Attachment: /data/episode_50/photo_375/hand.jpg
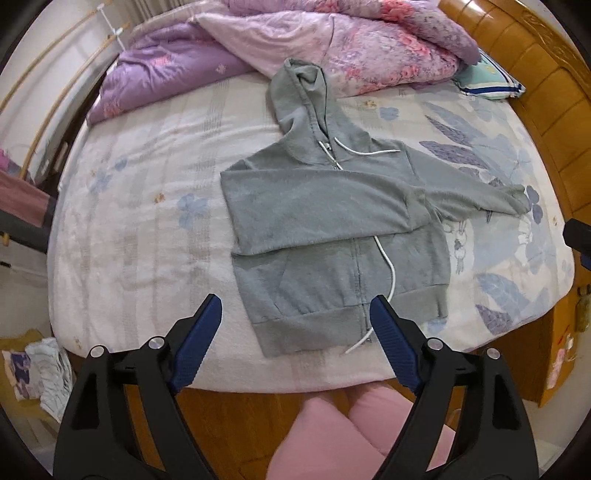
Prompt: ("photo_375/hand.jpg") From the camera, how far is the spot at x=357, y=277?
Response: 41.5 cm

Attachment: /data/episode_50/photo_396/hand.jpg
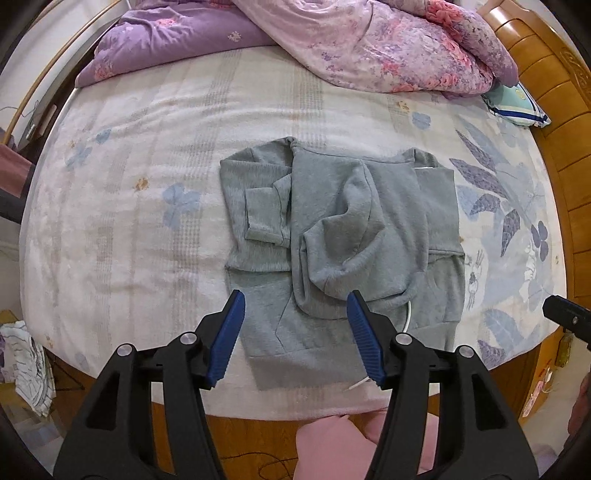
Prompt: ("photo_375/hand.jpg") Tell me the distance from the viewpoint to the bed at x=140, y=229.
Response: 46.7 cm

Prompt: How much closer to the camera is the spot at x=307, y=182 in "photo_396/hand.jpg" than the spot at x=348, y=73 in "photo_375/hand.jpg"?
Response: 9.6 cm

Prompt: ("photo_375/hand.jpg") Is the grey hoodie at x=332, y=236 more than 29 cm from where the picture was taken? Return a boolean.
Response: True

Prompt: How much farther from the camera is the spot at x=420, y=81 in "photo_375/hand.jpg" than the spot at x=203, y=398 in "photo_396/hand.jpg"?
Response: 19.1 cm

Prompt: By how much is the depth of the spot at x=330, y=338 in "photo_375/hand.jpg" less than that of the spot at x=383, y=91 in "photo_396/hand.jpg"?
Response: 5.8 cm

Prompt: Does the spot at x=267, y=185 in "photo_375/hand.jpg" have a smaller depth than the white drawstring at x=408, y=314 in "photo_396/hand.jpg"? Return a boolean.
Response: False

